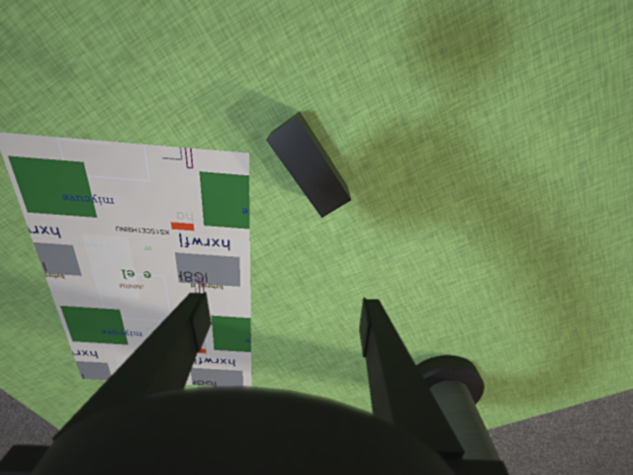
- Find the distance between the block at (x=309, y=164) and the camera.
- Maybe 247 millimetres.
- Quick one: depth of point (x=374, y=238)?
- Estimated at 317 millimetres.
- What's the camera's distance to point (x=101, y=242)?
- About 319 millimetres.
